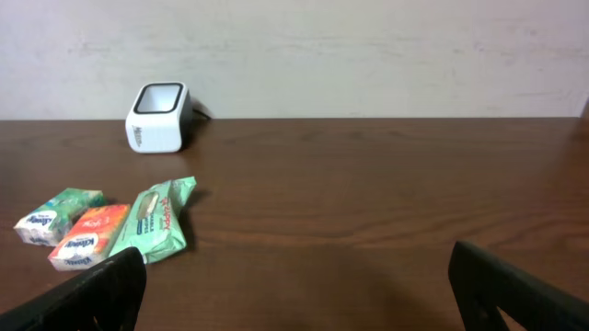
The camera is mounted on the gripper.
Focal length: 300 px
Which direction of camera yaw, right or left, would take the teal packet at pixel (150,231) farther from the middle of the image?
Right
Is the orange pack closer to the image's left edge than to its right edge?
Yes
